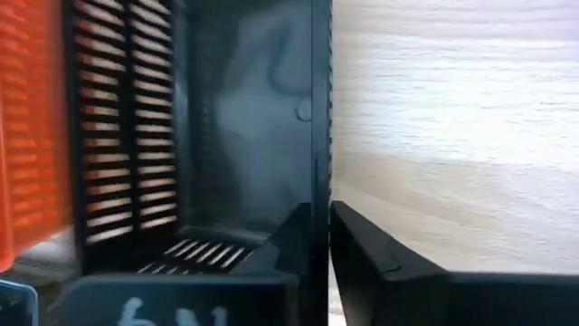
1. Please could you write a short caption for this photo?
Gripper at the edge of a black basket
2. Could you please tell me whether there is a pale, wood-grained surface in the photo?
Yes, there is a pale, wood-grained surface on the right.
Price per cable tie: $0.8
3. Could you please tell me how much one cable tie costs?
One cable tie costs $0.8.
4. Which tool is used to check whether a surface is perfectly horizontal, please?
A spirit level
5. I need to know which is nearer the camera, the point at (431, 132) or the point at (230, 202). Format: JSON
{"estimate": "point at (431, 132)"}
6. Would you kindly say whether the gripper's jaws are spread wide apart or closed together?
The jaws are close together, with the rim of the container between them.
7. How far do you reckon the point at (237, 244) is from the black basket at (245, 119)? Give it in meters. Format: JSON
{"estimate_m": 0.070}
